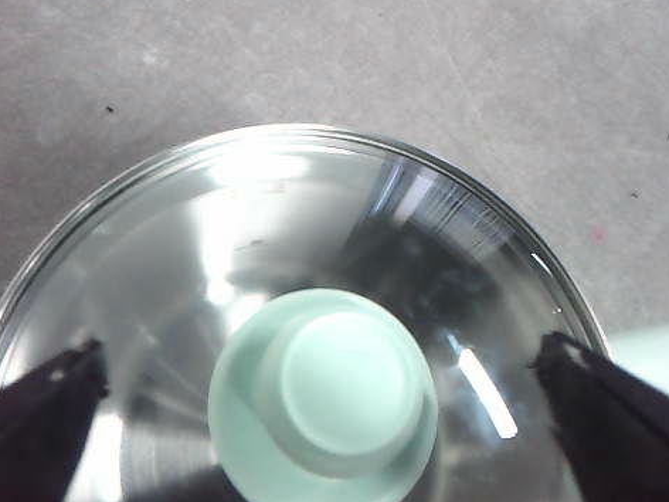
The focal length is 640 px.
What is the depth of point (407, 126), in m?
0.36
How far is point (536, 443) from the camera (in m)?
0.17
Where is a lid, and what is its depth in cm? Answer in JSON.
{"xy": [428, 285], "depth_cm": 18.7}
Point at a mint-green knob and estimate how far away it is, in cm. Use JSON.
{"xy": [323, 397], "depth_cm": 11.9}
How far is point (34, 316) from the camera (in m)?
0.16
